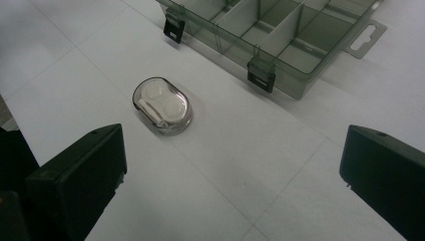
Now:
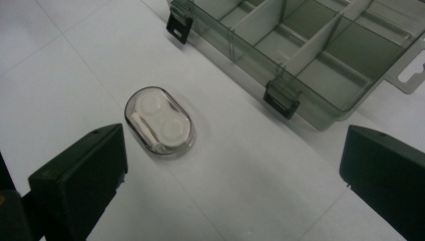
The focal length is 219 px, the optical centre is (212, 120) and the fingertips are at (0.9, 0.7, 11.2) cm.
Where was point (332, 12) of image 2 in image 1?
[295, 3]
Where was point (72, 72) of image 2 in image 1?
[86, 76]
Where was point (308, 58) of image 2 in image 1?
[282, 43]
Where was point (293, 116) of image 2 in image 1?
[273, 90]
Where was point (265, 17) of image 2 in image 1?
[244, 14]
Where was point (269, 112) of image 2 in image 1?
[253, 90]
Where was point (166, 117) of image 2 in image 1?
[167, 99]
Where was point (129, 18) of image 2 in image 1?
[132, 28]
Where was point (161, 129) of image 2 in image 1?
[164, 109]
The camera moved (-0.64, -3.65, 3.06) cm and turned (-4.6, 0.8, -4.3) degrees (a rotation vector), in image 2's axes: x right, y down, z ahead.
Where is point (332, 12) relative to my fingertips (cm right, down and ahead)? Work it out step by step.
Match in image 1: (295, 3)
Lens distortion: small
With the camera's turn undone = (295, 3) rotated by (4.6, -0.8, 4.3) degrees = (305, -13)
Disparity in x = 305 - 332 = -27 px
Pixels from centre = 305 - 212 = 93 px
Depth = (focal length × move right - pixels from centre × move ahead) / disparity = (219 × (-0.64) - 93 × 3.06) / (-27) = (-140.16 - 284.58) / (-27) = -424.74 / (-27) = 15.7 cm
Right of the camera = (x - centre x) × depth / focal length = (332 - 212) × 15.7 / 219 = 8.6 cm
Down from the camera = (y - centre y) × depth / focal length = (12 - 120) × 15.7 / 219 = -7.7 cm
Offset = (right, down, depth) - fingertips = (8.6, -7.7, 15.7) - (0.9, 0.7, 11.2) = (7.7, -8.4, 4.5) cm
Would the fingertips close on that exact spot? no
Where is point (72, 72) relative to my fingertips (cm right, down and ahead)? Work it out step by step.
Match in image 1: (86, 76)
Lens distortion: small
With the camera's turn undone = (86, 76) rotated by (4.6, -0.8, 4.3) degrees = (84, 47)
Disparity in y = 47 - 72 = -25 px
Pixels from centre = 47 - 120 = -73 px
Depth = (focal length × move down - pixels from centre × move ahead) / disparity = (219 × (-3.65) - (-73) × 3.06) / (-25) = (-799.35 - (-223.38)) / (-25) = -575.97 / (-25) = 23.0 cm
Right of the camera = (x - centre x) × depth / focal length = (72 - 212) × 23.0 / 219 = -14.7 cm
Down from the camera = (y - centre y) × depth / focal length = (72 - 120) × 23.0 / 219 = -5.0 cm
Offset = (right, down, depth) - fingertips = (-14.7, -5.0, 23.0) - (0.9, 0.7, 11.2) = (-15.6, -5.7, 11.8) cm
Would the fingertips close on that exact spot? no
